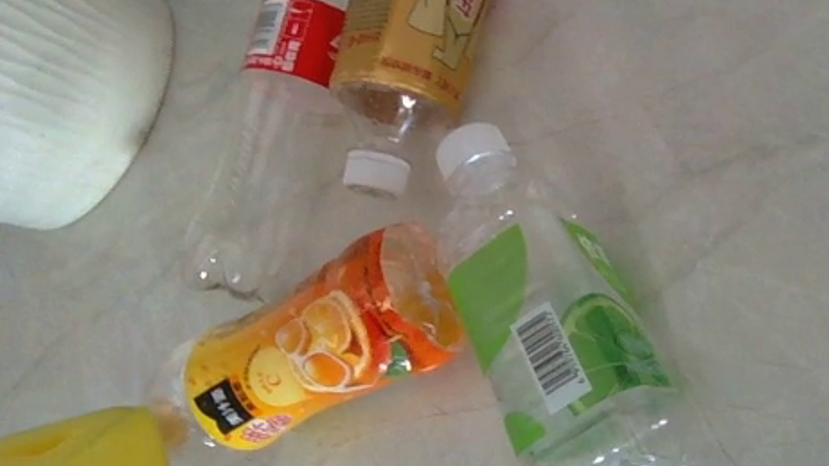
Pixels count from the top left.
Prompt: The gripper stays where it is. In which sideways direction in the picture should the orange-drink bottle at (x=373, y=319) be moved to line up with it?
Response: Right

Prompt: Would you say my fingertips are to the left of the white cap at (x=477, y=139)? Answer yes or no.
Response: No

Prompt: With respect to the picture, does the orange-drink bottle head down or up to reach the white cap at (x=477, y=139)?
Response: Up

